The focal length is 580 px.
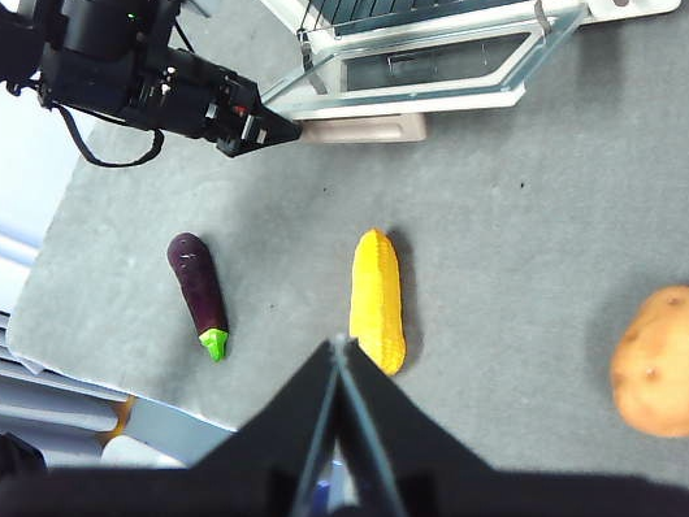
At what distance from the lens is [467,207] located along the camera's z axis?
20.33 inches

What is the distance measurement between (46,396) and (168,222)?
4.151 feet

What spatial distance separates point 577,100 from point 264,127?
0.27m

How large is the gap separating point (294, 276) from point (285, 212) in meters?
0.08

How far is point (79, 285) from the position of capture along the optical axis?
833mm

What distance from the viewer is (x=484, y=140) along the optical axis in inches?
20.87

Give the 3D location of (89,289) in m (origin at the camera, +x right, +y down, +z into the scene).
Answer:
(-0.353, 0.042, 0.815)

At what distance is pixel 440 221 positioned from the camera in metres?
0.53

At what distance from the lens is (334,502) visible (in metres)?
0.33

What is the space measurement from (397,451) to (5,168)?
5.420 feet

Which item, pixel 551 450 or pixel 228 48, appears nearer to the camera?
pixel 551 450

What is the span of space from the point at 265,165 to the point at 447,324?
0.32 metres

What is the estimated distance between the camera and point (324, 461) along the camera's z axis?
10.1cm

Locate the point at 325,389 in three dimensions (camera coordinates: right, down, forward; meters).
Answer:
(-0.003, 0.023, 0.104)

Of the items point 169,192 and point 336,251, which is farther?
point 169,192

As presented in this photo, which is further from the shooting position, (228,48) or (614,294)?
(228,48)

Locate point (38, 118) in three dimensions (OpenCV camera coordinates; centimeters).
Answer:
(-76.3, -34.9, 145.8)

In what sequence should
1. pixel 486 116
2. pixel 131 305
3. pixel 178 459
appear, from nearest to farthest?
1. pixel 486 116
2. pixel 178 459
3. pixel 131 305

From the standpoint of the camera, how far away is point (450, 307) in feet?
1.62

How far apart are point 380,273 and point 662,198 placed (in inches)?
8.72

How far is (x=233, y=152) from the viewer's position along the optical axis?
1.641 feet

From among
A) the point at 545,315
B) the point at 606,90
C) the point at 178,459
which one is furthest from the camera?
the point at 178,459

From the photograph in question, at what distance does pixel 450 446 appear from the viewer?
0.09 meters
